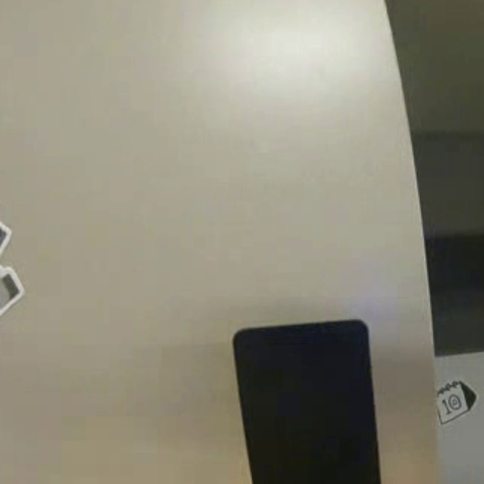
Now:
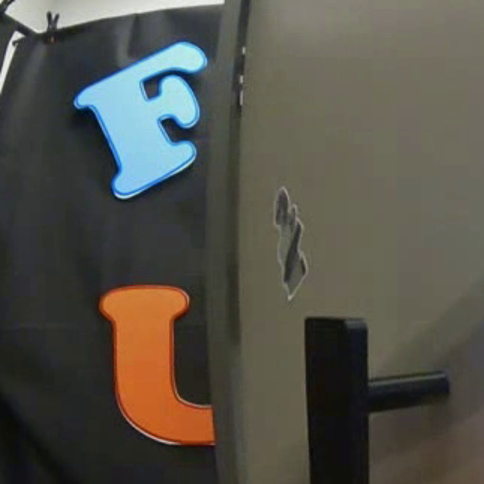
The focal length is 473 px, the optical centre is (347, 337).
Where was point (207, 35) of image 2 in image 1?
hidden
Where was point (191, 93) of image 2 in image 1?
hidden
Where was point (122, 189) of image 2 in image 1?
out of view
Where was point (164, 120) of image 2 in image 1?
hidden
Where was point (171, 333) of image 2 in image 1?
hidden
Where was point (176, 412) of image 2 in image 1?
hidden
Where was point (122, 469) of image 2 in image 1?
out of view
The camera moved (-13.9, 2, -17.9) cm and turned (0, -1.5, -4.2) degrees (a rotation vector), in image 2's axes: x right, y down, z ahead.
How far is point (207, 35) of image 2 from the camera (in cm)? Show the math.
In image 1: hidden, so can't triangulate
Depth by eye: about 73.6 cm
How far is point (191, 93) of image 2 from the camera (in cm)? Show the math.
In image 1: hidden, so can't triangulate
Depth by eye: about 73.9 cm
